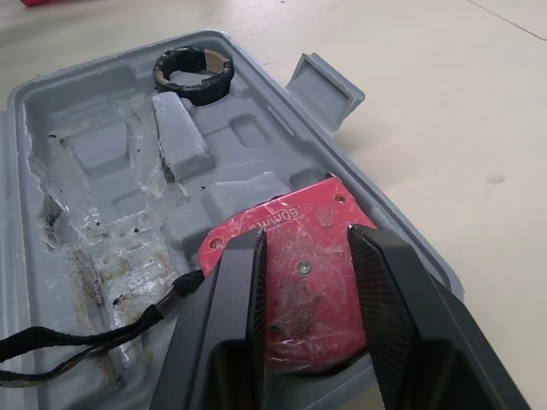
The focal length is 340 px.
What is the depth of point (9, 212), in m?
0.126
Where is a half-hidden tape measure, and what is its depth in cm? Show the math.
Location: (302, 252)
Edge pixels: (257, 205), (361, 348)
Span in pixels = √((361 − 257)² + (348 − 205)²) = 177 px
Actual span ≈ 5.5 cm
Depth = focal length × actual span ÷ span in pixels = 340 × 5.5 ÷ 177 = 10.6 cm
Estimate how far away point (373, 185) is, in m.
0.122
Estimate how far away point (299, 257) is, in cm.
10.3
